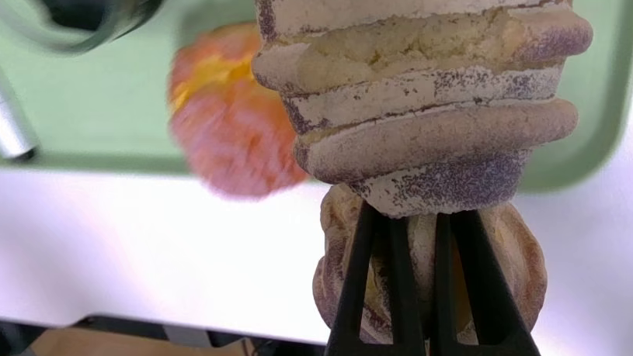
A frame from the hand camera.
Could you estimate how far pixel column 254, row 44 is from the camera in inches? 8.5
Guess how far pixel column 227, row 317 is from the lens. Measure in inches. 14.2
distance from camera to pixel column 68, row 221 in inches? 14.2
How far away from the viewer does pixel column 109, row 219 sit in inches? 13.7
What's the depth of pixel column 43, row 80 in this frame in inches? 12.1
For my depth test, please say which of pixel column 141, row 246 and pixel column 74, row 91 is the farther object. pixel column 141, row 246
